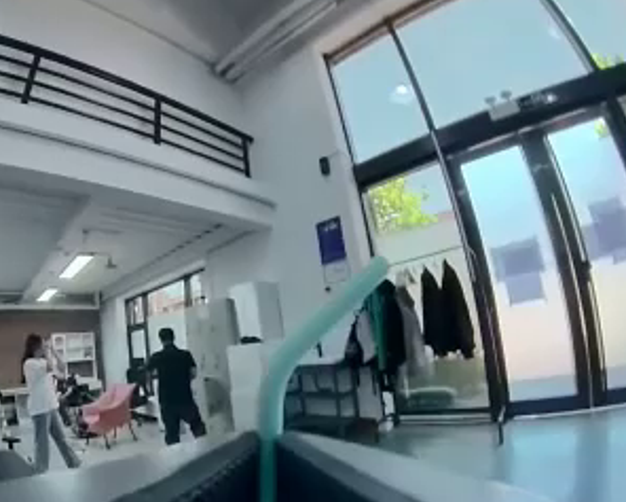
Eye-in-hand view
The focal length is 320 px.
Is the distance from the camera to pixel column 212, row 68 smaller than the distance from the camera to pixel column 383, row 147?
nope
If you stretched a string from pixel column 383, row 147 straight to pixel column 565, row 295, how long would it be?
about 2.26 meters
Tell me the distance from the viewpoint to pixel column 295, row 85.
about 3.81 meters
